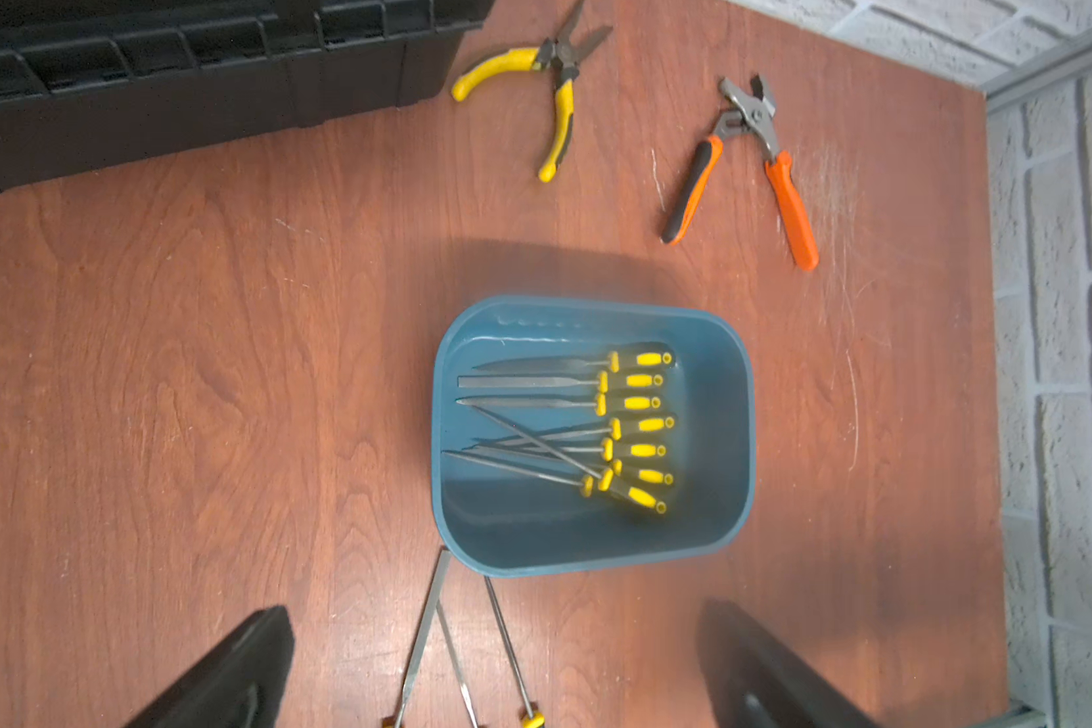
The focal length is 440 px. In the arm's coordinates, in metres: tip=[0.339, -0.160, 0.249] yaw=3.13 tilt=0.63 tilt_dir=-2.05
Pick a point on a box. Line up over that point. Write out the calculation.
Box: at (713, 442)
Going straight down, the gripper lands at: (397, 472)
Gap right in the picture ≈ 0.249 m
Gap up in the picture ≈ 0.016 m
Picture right, in the arm's axes = (cos(yaw), sin(yaw)) = (cos(3.13), sin(3.13)) = (-1.000, 0.012)
Picture up, in the arm's axes = (-sin(yaw), cos(yaw)) = (-0.012, -1.000)
Move = gap right × picture right + gap up × picture up = 0.249 × (-1.000, 0.012) + 0.016 × (-0.012, -1.000) = (-0.249, -0.013) m
Target = tip + move = (0.339, -0.160) + (-0.249, -0.013) = (0.090, -0.173) m
Distance to move = √((-0.249)² + (-0.013)²) = 0.249 m
Lined up already (within 0.02 m)? 0.249 ≥ 0.02, so no
